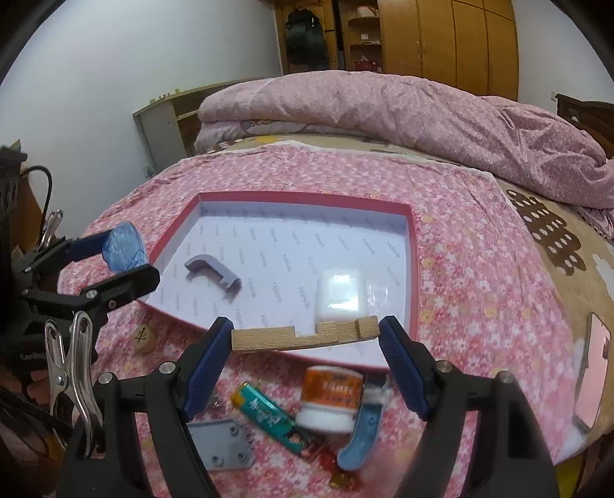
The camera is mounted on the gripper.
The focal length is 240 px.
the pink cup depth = Not in frame.
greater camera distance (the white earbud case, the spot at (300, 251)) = The spot at (300, 251).
